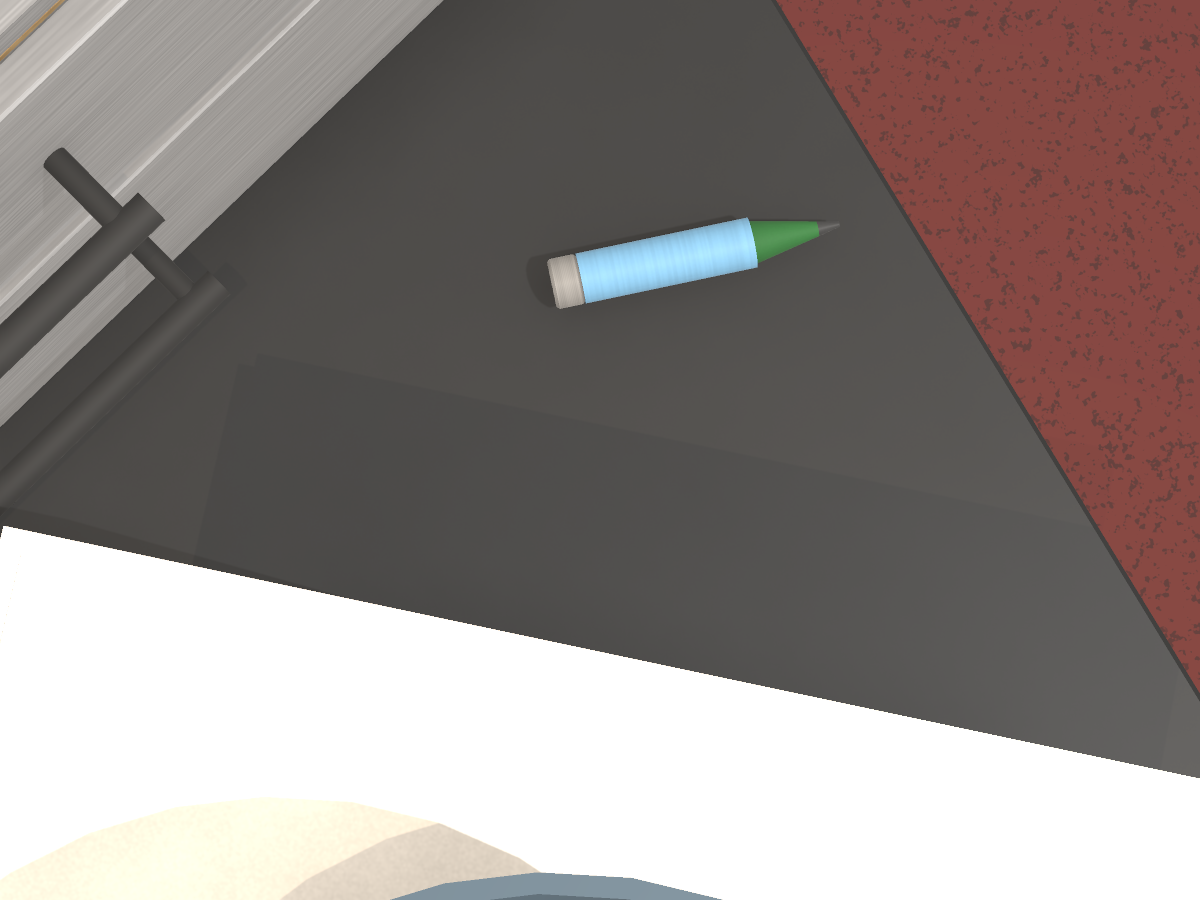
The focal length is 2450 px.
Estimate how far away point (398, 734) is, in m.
0.39
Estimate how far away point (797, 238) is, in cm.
86.6
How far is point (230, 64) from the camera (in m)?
0.75
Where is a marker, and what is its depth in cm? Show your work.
Location: (675, 258)
Edges: (552, 284), (839, 224)
Apparent span = √((839 - 552)² + (284 - 224)²) = 293 px
Actual span ≈ 10.4 cm
Distance = focal length × actual span / apparent span = 2450 × 10.4 / 293 = 87.0 cm
